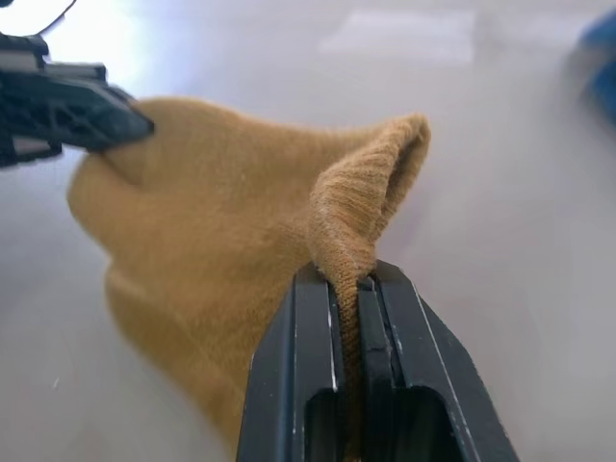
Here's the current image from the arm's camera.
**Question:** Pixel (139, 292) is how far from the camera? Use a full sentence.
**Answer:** Looking through the camera, pixel (139, 292) is about 5.6 inches away.

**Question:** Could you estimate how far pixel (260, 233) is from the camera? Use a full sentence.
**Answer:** Pixel (260, 233) lies at roughly 5.0 inches from the camera.

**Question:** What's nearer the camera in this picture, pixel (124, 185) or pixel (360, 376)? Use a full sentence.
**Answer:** In the comparison between pixel (124, 185) and pixel (360, 376), the closer to the camera is pixel (360, 376).

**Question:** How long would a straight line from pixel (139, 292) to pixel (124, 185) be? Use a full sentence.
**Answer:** Going straight from pixel (139, 292) to pixel (124, 185) covers 1.9 inches.

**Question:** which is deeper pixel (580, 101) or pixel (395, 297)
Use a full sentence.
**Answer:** Depth comparison of pixel (580, 101) and pixel (395, 297): the farther is pixel (580, 101).

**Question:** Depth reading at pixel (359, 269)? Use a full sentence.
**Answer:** Pixel (359, 269) appears at a camera distance of 3.0 inches.

